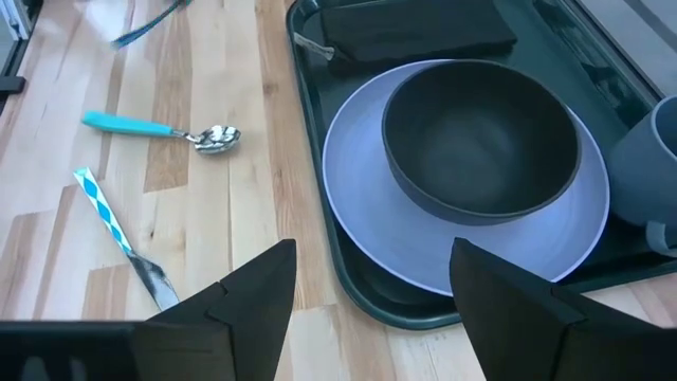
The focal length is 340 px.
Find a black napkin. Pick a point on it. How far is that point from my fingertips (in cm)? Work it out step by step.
Where the fingertips would meet: pixel (373, 252), depth ≈ 10.9 cm
Black napkin: pixel (388, 33), depth ≈ 44.1 cm
Forward = object depth - fingertip depth = 44.1 - 10.9 = 33.2 cm
Right of the fingertips ≈ 5.2 cm
Down from the fingertips ≈ -22.5 cm
Straight-line distance = √(forward² + right² + down²) = √(33.2² + 5.2² + (-22.5)²) = 40.4 cm
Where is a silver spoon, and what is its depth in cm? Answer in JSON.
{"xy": [219, 138], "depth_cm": 36.4}
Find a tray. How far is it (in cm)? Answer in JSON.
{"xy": [565, 53], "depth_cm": 41.9}
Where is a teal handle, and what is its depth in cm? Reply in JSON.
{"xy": [111, 123], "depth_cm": 38.0}
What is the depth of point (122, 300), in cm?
29.8
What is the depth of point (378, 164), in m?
0.34
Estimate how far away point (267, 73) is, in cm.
42.6
